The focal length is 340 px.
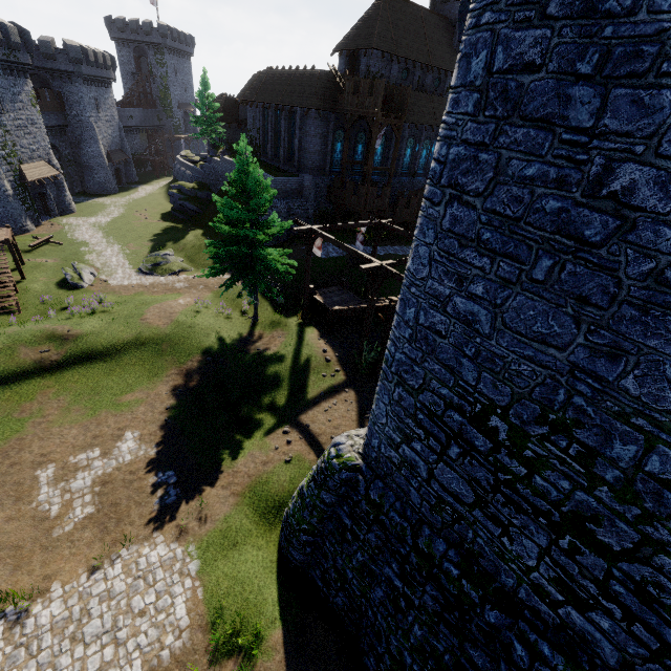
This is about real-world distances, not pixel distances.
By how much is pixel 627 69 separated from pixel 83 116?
6164 cm

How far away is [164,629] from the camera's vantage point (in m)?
9.42

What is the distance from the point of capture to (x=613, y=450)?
410 centimetres

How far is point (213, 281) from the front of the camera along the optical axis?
29.0 meters

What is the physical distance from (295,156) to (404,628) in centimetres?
3878

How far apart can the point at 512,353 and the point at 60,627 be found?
44.2ft

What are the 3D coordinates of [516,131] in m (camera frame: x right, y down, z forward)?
(2.20, -2.48, 4.08)

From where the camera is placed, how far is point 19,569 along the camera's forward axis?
1046cm

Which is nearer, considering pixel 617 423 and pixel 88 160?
pixel 617 423

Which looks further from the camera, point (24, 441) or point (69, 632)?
point (24, 441)

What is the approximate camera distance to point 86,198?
153ft

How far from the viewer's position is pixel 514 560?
572 cm

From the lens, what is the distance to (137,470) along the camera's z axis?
13859mm

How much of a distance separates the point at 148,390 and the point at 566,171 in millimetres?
19591

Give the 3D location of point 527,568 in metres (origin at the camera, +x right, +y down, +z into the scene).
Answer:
(3.18, 3.85, 5.54)

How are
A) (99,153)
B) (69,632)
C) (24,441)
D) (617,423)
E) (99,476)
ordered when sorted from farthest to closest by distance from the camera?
(99,153)
(24,441)
(99,476)
(69,632)
(617,423)

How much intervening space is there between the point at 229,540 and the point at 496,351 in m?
11.4

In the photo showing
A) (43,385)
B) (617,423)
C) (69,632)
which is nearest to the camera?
(617,423)

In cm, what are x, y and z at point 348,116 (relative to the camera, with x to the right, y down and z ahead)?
(122, -2033, 3120)

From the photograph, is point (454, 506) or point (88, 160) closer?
point (454, 506)

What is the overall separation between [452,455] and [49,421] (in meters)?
18.3

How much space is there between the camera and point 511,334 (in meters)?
4.77

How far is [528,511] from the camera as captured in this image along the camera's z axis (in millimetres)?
5254
